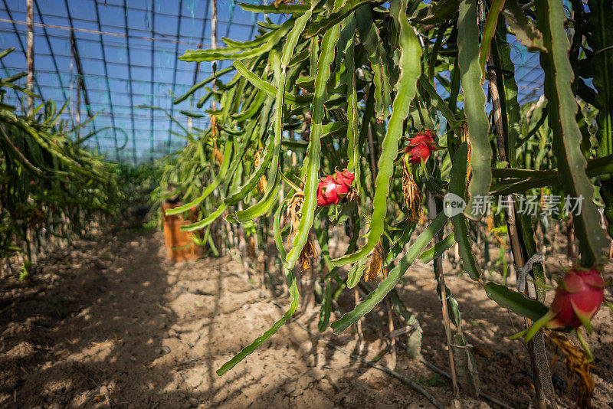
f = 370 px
Please tell me the depth of the ripe red fruit at 577,298 as seen from the camera. Answer: 524 millimetres
Determine whether the ripe red fruit at 577,298 is narrower than 47 millimetres. Reply YES or NO. Answer: NO
How much is the width of the dried flower remnant on fruit at 294,229? Answer: 45 millimetres
What's the distance from my viewpoint to the dried flower remnant on fruit at 294,229? Answer: 781 millimetres
What's the span of the dried flower remnant on fruit at 294,229 along its longest direction? Answer: 164 millimetres
